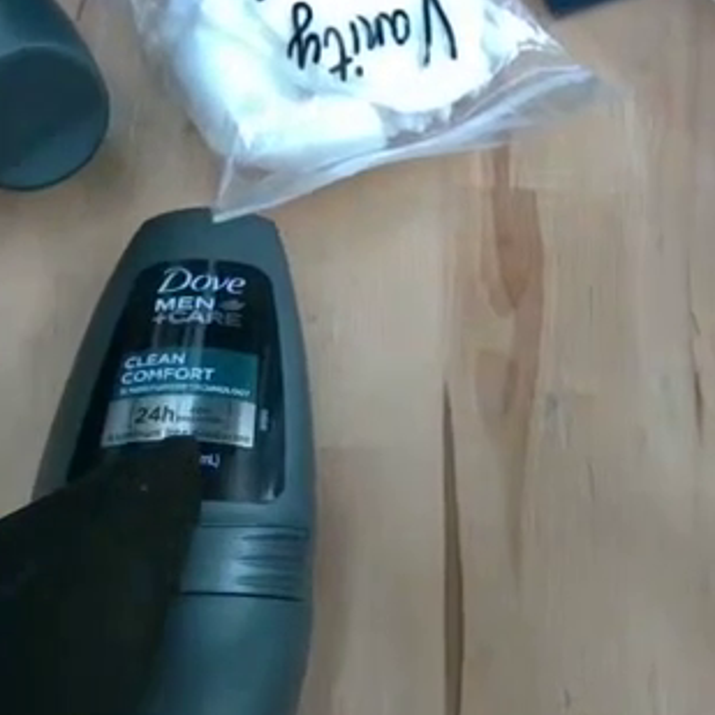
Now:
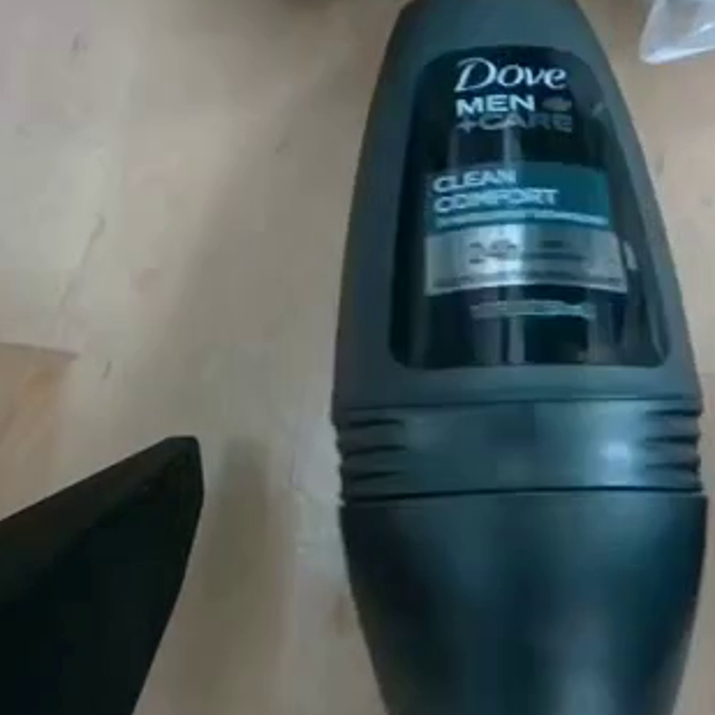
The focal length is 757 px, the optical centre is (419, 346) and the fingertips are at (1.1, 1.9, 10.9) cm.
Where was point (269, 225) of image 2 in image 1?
out of view
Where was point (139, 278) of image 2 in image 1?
out of view
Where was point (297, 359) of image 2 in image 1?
out of view
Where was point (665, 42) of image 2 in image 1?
[244, 201]
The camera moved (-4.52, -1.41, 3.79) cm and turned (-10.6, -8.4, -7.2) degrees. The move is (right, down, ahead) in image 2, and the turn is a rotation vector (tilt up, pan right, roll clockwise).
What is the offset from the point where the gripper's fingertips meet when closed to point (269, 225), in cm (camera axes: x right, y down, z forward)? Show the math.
In image 1: out of view, so can't triangulate
Depth ~ 13.0 cm
Right of the camera = (x - centre x) * depth / focal length = (269 - 419) * 13.0 / 757 = -2.6 cm
Down from the camera = (y - centre y) * depth / focal length = (225 - 346) * 13.0 / 757 = -2.1 cm
From the fingertips = (right, down, depth) - fingertips = (-2.6, -2.1, 13.0) - (1.1, 1.9, 10.9) = (-3.7, -4.0, 2.1) cm
Would closing now pinch that exact spot? no
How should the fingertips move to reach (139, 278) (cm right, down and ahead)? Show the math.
In image 1: out of view, so can't triangulate
Depth ~ 12.9 cm
Right of the camera = (x - centre x) * depth / focal length = (139 - 419) * 12.9 / 757 = -4.8 cm
Down from the camera = (y - centre y) * depth / focal length = (278 - 346) * 12.9 / 757 = -1.2 cm
From the fingertips = (right, down, depth) - fingertips = (-4.8, -1.2, 12.9) - (1.1, 1.9, 10.9) = (-5.9, -3.1, 2.0) cm
Would closing now pinch that exact spot? no
